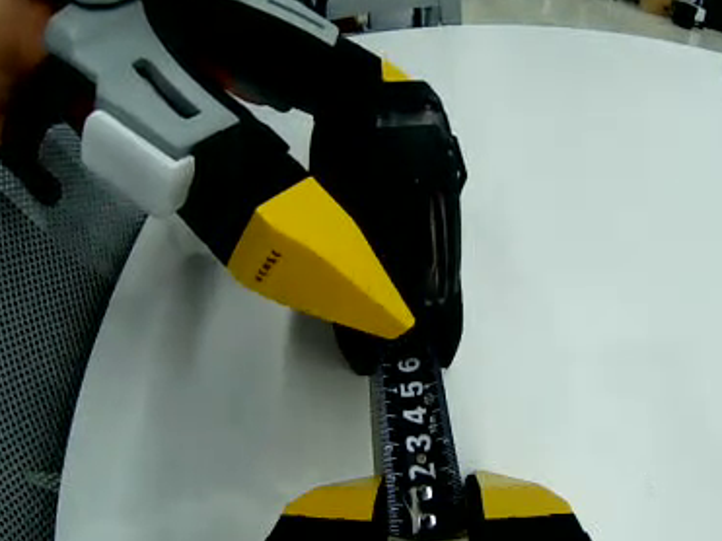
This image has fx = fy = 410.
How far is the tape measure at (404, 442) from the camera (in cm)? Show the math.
True span ≈ 2.3 cm
Edges: (376, 447), (451, 435)
Span in the image = sqrt((451 - 376)^2 + (447 - 435)^2) = 76 px
Distance = focal length * true span / span in the image = 410 * 2.3 / 76 = 12.4 cm
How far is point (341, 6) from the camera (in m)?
0.768
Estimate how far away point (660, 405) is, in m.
0.134
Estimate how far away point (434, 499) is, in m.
0.109
